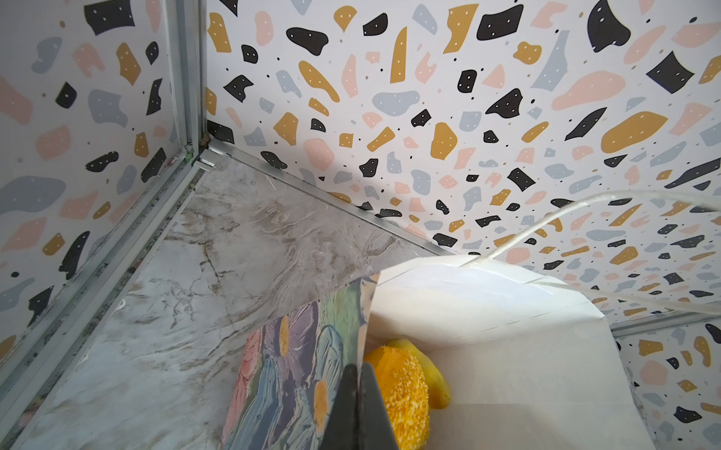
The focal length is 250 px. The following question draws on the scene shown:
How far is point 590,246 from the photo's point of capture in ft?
1.754

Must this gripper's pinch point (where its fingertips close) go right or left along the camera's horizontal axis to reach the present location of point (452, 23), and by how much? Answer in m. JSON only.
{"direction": "right", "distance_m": 0.111}

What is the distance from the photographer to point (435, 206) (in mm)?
508

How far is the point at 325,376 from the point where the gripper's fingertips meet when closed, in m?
0.014

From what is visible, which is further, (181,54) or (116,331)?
(181,54)

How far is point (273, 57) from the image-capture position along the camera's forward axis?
33.4 centimetres

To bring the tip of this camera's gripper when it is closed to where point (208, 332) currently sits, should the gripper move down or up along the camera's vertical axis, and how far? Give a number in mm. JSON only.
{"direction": "down", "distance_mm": 58}

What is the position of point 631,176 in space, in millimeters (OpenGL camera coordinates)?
(441, 86, -402)

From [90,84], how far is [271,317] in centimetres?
29.2

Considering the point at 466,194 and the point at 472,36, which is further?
the point at 466,194

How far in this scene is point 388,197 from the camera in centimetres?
50.4

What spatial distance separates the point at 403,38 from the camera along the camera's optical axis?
302 millimetres

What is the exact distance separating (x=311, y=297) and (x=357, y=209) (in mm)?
201

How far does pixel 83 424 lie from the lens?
225mm

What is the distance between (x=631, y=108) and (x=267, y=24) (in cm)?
47.7

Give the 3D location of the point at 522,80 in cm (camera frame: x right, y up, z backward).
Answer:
(21.3, 18.3, -32.0)

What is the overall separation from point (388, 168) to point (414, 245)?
166 millimetres

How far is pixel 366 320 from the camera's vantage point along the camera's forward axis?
0.090 m

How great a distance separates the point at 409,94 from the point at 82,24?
0.334 m

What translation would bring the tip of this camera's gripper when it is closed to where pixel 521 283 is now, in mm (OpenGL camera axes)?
(109, 20, -70)

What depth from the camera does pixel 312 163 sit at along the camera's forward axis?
462 millimetres

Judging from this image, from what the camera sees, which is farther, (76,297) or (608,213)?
(608,213)

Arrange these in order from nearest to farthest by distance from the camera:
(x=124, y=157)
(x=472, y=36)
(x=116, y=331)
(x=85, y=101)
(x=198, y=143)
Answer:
1. (x=85, y=101)
2. (x=116, y=331)
3. (x=472, y=36)
4. (x=124, y=157)
5. (x=198, y=143)

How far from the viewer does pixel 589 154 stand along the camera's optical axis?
0.384m

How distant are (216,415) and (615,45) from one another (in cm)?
58.3

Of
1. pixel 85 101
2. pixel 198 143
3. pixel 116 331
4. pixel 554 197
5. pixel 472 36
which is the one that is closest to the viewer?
pixel 85 101

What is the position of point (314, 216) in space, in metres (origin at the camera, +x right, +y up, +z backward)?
(-0.074, 0.027, -0.447)
